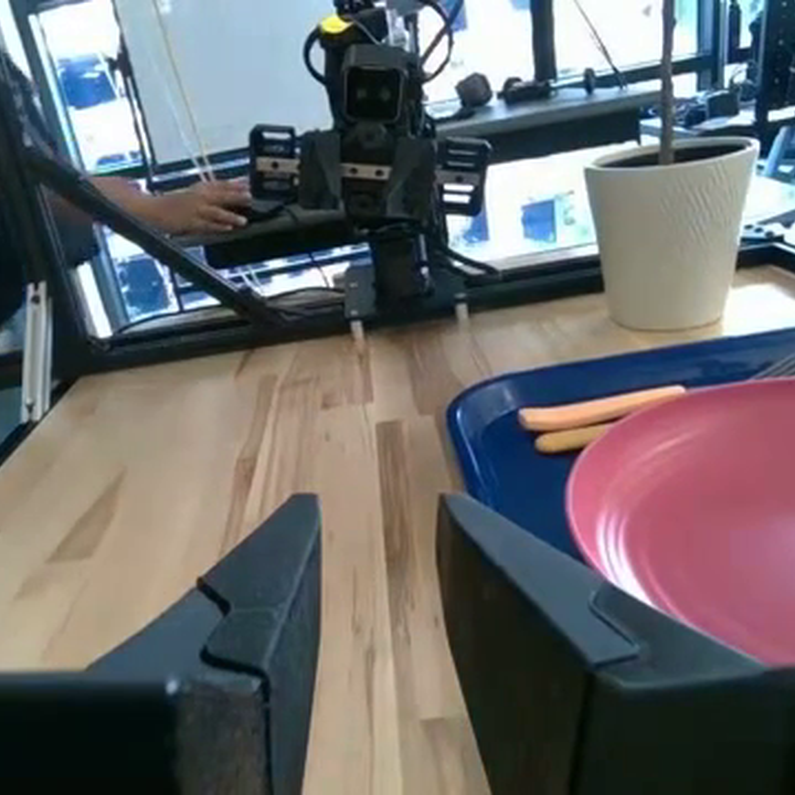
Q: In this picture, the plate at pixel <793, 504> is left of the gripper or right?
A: right
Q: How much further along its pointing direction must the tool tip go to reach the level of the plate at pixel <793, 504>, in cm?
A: 21.6 cm
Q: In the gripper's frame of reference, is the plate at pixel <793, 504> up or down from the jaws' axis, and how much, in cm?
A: 11.7 cm down
